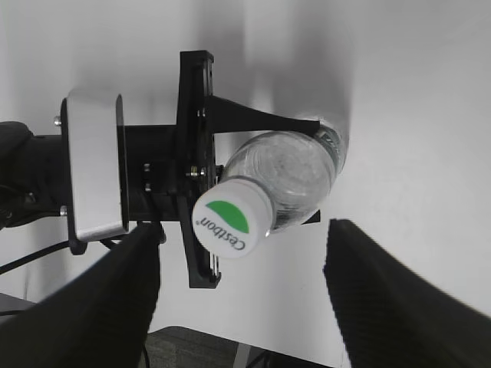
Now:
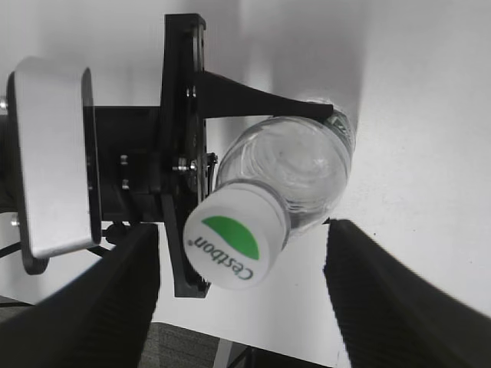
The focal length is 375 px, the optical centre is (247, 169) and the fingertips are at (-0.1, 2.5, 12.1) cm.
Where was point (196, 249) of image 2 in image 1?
[202, 227]
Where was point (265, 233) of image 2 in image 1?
[253, 213]
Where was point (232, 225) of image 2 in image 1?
[229, 207]
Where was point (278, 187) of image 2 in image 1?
[271, 187]
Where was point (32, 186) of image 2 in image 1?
[78, 184]
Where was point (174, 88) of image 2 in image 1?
[187, 110]
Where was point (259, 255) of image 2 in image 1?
[249, 229]
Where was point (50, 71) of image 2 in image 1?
[93, 97]
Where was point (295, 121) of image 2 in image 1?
[288, 134]
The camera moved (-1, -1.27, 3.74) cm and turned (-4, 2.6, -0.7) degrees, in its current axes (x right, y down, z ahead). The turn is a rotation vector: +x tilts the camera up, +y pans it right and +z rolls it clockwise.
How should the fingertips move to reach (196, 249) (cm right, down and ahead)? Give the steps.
Same point in image 1: (202, 227)
Lens distortion: small
With the camera's turn undone = (202, 227) rotated by (4, -2.6, 0.7) degrees = (185, 200)
Parallax in y = 200 - 249 = -49 px
Pixels from centre = 200 - 169 = 31 px
Depth = (focal length * move down - pixels from centre * move ahead) / parallax = (375 * (-1.27) - 31 * 3.74) / (-49) = (-476.25 - 115.94) / (-49) = -592.19 / (-49) = 12.1 cm
Right of the camera = (x - centre x) * depth / focal length = (196 - 247) * 12.1 / 375 = -1.6 cm
Down from the camera = (y - centre y) * depth / focal length = (249 - 169) * 12.1 / 375 = 2.6 cm
Offset = (right, down, depth) - fingertips = (-1.6, 2.6, 12.1) - (-0.1, 2.5, 12.1) = (-1.5, 0.1, 0.0) cm
Would the fingertips close on that exact spot? yes
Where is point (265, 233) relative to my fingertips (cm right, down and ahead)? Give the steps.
Same point in image 1: (253, 213)
Lens distortion: small
With the camera's turn undone = (253, 213) rotated by (4, -2.6, 0.7) degrees = (236, 187)
Parallax in y = 187 - 233 = -46 px
Pixels from centre = 187 - 169 = 18 px
Depth = (focal length * move down - pixels from centre * move ahead) / parallax = (375 * (-1.27) - 18 * 3.74) / (-46) = (-476.25 - 67.32) / (-46) = -543.57 / (-46) = 11.8 cm
Right of the camera = (x - centre x) * depth / focal length = (265 - 247) * 11.8 / 375 = 0.6 cm
Down from the camera = (y - centre y) * depth / focal length = (233 - 169) * 11.8 / 375 = 2.0 cm
Offset = (right, down, depth) - fingertips = (0.6, 2.0, 11.8) - (-0.1, 2.5, 12.1) = (0.7, -0.5, -0.3) cm
Would the fingertips close on that exact spot? yes
